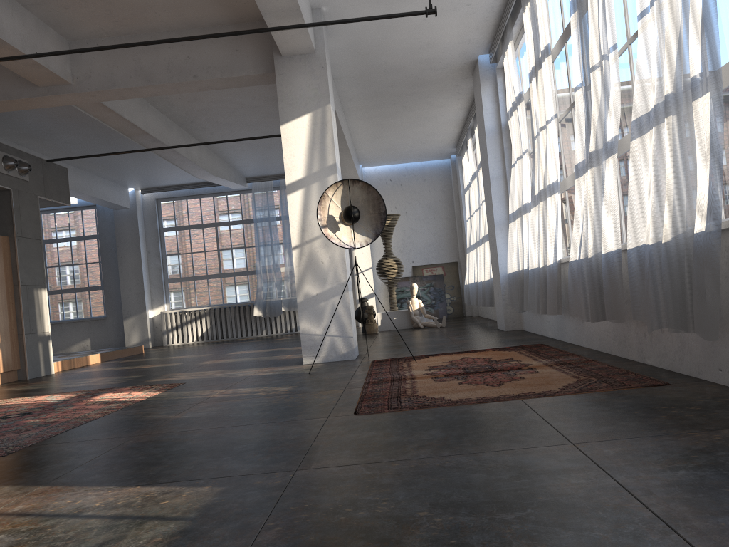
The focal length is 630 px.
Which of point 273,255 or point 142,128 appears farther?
point 273,255

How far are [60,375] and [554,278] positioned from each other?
7.08 metres

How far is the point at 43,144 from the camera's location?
36.9 feet

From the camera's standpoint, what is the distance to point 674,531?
1.57 meters

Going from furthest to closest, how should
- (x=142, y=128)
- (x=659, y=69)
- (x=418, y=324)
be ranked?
(x=418, y=324)
(x=142, y=128)
(x=659, y=69)

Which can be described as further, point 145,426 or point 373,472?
point 145,426

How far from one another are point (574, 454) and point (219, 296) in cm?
1456

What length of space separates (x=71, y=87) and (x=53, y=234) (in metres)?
10.1

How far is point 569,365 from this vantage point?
4.72 meters

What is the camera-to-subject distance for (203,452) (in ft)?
9.85

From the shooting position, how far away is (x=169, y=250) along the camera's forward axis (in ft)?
52.6

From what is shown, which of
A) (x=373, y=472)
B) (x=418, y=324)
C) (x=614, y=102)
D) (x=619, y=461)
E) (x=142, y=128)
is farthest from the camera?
(x=418, y=324)

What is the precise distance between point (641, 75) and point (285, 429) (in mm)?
3016

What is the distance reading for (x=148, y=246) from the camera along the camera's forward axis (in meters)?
16.1

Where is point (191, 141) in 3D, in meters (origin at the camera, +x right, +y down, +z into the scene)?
(-3.67, -2.67, 11.56)

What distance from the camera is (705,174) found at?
123 inches

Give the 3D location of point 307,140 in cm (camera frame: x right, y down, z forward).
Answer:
(-95, -165, 708)

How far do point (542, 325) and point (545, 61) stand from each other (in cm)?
310

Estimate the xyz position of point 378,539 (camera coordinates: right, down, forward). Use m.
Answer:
(-0.03, 0.68, 1.70)

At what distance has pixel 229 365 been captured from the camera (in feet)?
26.1

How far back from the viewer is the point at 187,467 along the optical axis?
108 inches

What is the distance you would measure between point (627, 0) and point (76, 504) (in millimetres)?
4536

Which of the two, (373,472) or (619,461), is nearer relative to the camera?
(619,461)
